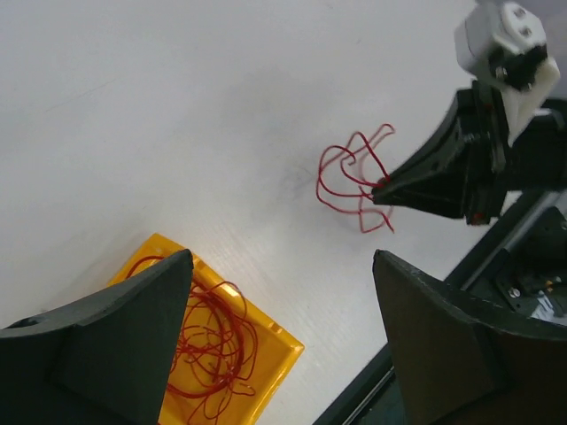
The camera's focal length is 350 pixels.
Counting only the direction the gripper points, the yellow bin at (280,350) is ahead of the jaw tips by 0.027 m.
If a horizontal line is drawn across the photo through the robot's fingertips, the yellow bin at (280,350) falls below it.
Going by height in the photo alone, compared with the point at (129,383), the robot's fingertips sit higher.
